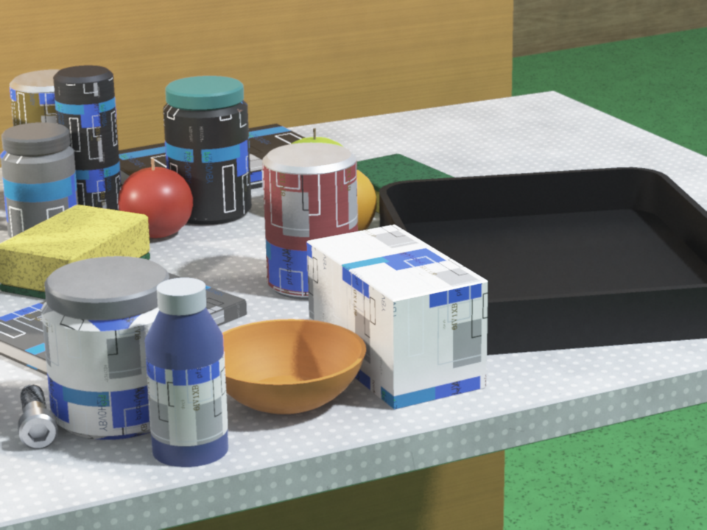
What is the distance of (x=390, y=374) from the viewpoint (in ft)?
3.58

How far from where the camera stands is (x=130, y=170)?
155.7 cm

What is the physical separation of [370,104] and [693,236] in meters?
0.64

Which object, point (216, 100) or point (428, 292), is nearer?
point (428, 292)

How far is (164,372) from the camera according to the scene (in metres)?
1.00

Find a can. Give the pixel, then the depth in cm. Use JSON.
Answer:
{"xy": [305, 207], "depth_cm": 125.3}

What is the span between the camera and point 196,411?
1.01m

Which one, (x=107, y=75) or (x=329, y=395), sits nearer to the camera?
(x=329, y=395)

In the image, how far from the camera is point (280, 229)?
4.158 feet

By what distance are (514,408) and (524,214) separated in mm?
391

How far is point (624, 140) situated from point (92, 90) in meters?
0.57

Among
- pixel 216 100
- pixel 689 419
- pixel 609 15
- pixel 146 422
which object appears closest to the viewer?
pixel 146 422

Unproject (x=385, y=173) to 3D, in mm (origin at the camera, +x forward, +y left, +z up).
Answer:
(1502, -30, 85)

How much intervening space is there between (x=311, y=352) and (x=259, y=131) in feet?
1.87

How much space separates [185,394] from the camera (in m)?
1.01

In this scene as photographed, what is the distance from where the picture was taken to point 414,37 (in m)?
1.91

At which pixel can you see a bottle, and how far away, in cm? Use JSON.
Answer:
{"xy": [185, 377], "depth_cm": 100.2}

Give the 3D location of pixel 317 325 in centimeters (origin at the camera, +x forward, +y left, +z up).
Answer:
(114.8, 2.6, -4.3)

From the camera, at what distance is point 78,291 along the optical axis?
1.04 metres
